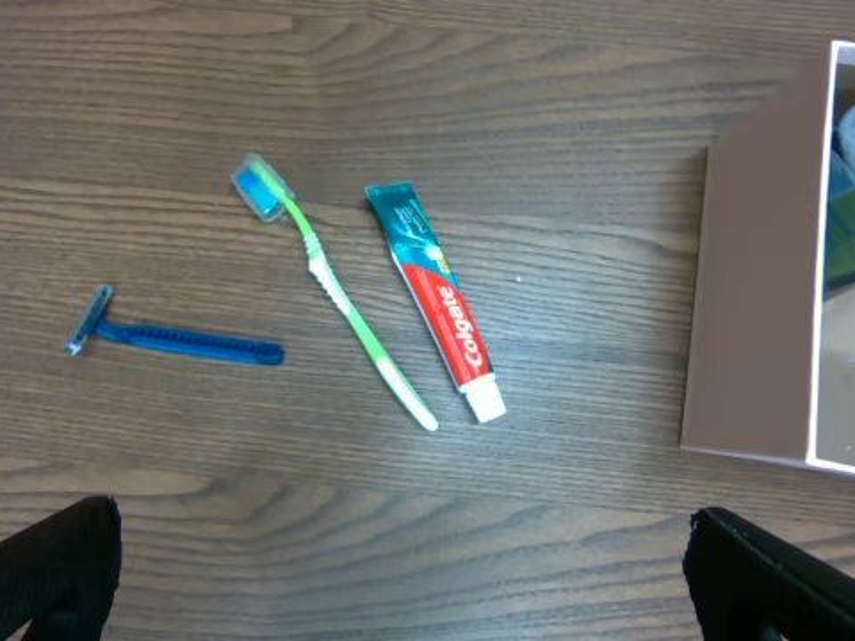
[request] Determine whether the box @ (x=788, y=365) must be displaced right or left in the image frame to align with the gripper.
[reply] left
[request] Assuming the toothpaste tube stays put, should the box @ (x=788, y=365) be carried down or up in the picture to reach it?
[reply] up
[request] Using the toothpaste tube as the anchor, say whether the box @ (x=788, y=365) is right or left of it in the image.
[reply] right
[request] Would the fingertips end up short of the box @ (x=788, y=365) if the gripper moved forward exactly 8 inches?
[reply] no
